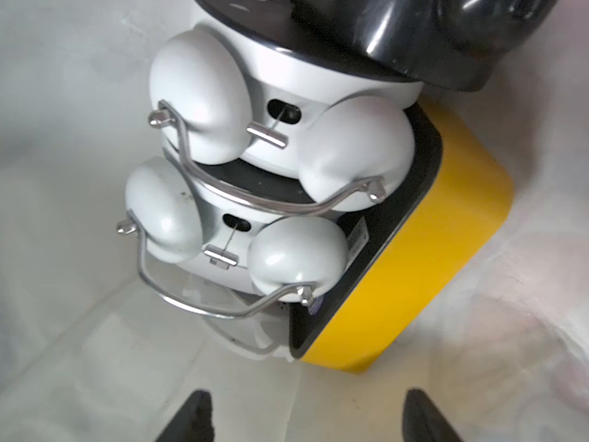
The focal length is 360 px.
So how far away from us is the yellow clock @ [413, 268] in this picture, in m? The depth is 0.146 metres.
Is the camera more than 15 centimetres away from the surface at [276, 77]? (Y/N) N
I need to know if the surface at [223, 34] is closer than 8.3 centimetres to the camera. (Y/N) N
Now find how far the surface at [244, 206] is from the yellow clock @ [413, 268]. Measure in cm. Looks like 7.1 centimetres.
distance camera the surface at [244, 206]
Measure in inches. Depth: 5.3 inches.
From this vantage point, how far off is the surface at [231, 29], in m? Close to 0.119 metres.
